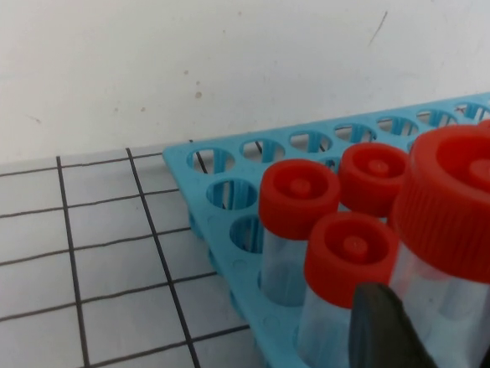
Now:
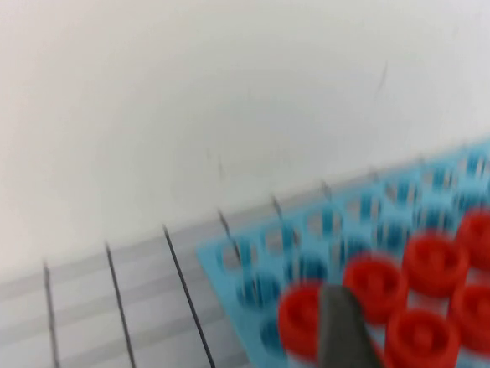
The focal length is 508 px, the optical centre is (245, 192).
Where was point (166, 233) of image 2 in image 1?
[126, 150]
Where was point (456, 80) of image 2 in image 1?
[461, 21]
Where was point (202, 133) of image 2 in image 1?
[182, 30]
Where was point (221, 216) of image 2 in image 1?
[191, 138]
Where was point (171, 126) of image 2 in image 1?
[147, 13]
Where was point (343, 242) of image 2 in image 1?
[331, 160]
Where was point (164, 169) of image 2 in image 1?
[133, 68]
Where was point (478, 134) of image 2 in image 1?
[472, 89]
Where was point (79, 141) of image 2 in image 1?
[38, 12]
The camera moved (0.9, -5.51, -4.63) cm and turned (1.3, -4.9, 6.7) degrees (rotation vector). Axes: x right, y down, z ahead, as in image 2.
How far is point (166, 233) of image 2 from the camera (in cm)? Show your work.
In image 1: (126, 150)
Lens distortion: small
Corrected for the turn = (126, 150) rotated by (-1.3, 4.9, -6.7) degrees = (168, 174)
Disparity in y = 174 - 233 = -59 px
Pixels from centre = 174 - 192 = -18 px
Depth = (focal length * move down - pixels from centre * move ahead) / disparity = (508 * (-5.51) - (-18) * (-4.63)) / (-59) = (-2799.08 - 83.34) / (-59) = -2882.42 / (-59) = 48.9 cm
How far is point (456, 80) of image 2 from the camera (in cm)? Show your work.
In image 1: (461, 21)
Lens distortion: small
Corrected for the turn = (461, 21) rotated by (-1.3, 4.9, -6.7) degrees = (490, 0)
Disparity in y = 0 - 80 = -80 px
Pixels from centre = 0 - 192 = -192 px
Depth = (focal length * move down - pixels from centre * move ahead) / disparity = (508 * (-5.51) - (-192) * (-4.63)) / (-80) = (-2799.08 - 888.96) / (-80) = -3688.04 / (-80) = 46.1 cm
